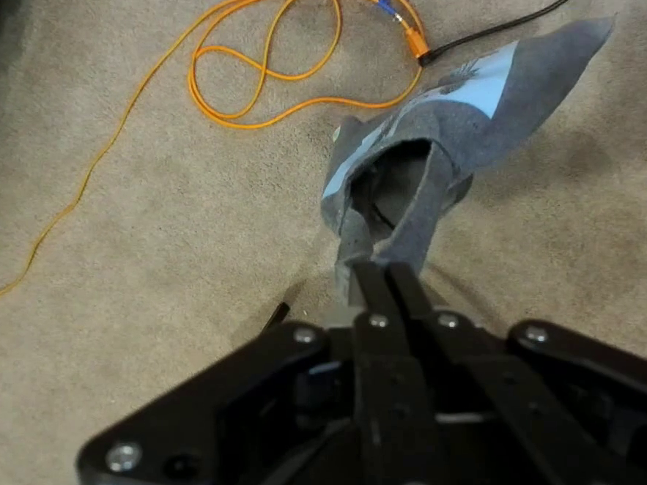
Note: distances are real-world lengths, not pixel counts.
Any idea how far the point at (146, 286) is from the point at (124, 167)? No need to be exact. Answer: It's about 1 foot.
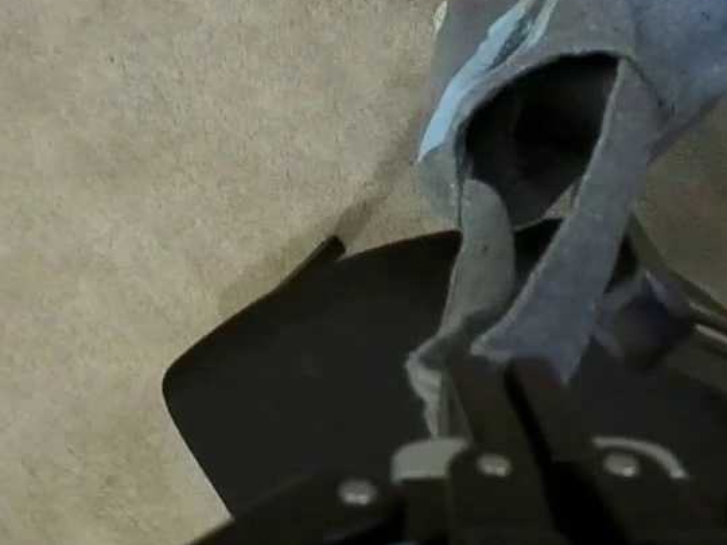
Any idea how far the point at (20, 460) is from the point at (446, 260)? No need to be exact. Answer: It's about 3 feet.
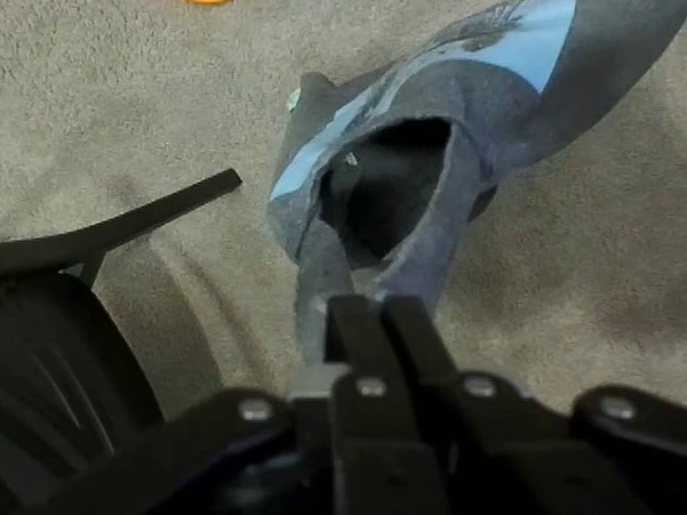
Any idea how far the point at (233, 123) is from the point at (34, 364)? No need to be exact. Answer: It's about 2 feet.
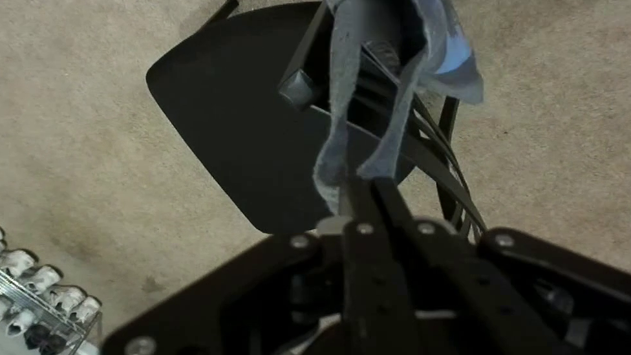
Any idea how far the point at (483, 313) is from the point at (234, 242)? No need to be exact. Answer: It's about 6 feet.
